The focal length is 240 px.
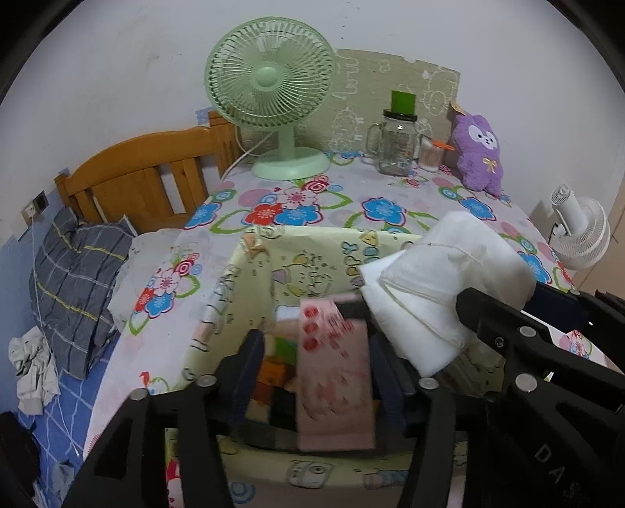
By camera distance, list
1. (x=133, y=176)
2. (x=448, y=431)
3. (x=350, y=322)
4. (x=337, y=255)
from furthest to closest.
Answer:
(x=133, y=176) → (x=337, y=255) → (x=350, y=322) → (x=448, y=431)

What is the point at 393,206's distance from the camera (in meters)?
0.38

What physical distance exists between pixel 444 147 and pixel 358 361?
0.53m

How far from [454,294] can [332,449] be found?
0.10 meters

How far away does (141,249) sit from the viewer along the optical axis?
0.48m

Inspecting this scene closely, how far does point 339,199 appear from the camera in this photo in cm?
39.4

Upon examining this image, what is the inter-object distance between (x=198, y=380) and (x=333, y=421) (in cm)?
6.6

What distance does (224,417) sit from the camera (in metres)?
0.06

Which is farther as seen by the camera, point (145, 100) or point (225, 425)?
point (145, 100)

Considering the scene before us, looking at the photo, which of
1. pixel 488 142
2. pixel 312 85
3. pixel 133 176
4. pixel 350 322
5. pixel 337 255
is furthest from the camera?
pixel 133 176

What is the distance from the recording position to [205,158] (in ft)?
1.91

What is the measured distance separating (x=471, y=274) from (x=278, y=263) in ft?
0.46

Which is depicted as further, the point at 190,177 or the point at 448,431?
the point at 190,177

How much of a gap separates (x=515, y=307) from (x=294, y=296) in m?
0.17

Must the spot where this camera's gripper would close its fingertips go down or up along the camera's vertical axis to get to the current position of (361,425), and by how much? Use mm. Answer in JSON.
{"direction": "down", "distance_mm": 39}

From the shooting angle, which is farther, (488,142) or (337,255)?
(488,142)

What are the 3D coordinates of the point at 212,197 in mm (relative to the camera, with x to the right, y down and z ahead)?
(-198, -145, 417)

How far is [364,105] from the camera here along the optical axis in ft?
1.57

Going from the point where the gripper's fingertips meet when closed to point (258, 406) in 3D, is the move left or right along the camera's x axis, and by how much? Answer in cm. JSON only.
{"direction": "left", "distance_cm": 3.1}

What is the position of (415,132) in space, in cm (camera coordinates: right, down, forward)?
(20.9, -29.3, 40.7)

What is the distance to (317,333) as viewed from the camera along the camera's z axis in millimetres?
122

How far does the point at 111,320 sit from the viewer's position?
52.7 cm

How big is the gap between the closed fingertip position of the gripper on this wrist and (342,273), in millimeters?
70

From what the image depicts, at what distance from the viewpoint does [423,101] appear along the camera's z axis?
44.5 centimetres

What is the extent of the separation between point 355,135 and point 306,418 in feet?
2.04

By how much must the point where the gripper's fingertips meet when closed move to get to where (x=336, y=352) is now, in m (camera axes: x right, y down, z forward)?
(0.011, 0.004, -0.016)

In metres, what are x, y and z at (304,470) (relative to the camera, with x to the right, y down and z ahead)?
(-0.004, 0.077, 0.071)
